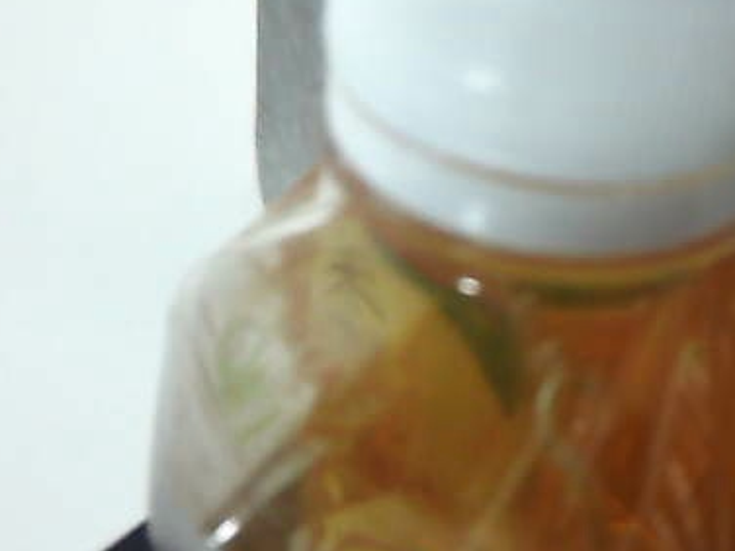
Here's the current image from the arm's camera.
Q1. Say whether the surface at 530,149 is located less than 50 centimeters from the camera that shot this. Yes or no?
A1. yes

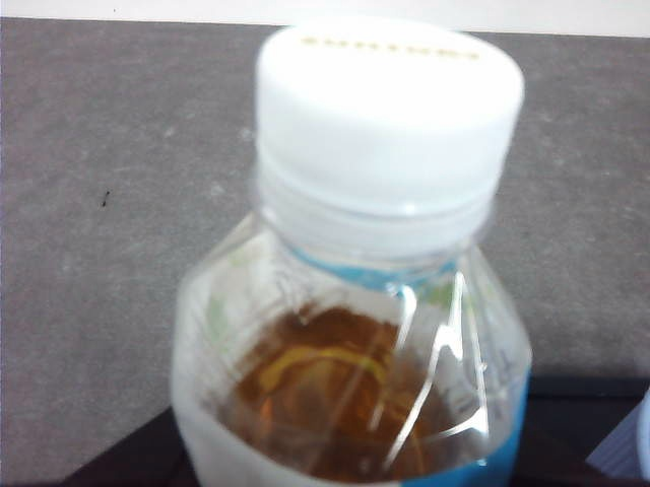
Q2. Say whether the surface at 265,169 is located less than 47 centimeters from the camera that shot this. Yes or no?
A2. yes

